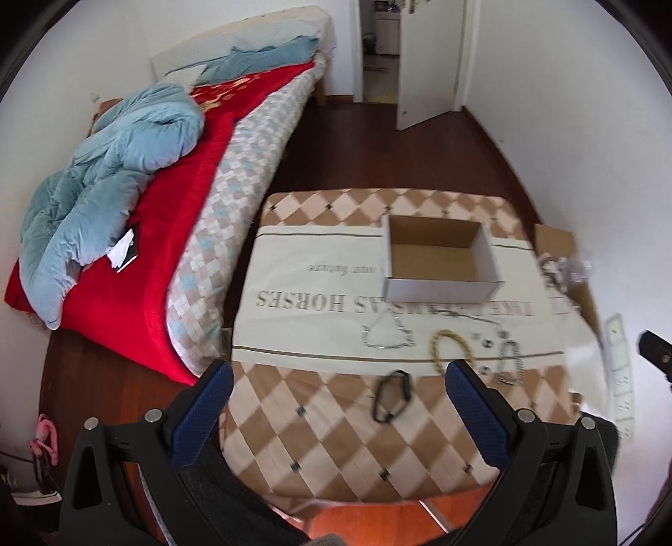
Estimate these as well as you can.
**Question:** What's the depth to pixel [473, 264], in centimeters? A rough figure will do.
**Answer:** roughly 43 centimeters

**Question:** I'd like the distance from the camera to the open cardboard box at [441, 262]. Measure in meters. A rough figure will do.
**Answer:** roughly 0.43 meters

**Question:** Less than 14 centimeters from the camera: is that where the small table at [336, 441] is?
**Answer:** no

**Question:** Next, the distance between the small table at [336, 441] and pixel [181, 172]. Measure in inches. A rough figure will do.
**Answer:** roughly 28 inches

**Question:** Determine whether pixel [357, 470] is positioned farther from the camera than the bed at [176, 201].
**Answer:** no

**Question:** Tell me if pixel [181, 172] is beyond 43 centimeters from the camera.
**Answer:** yes

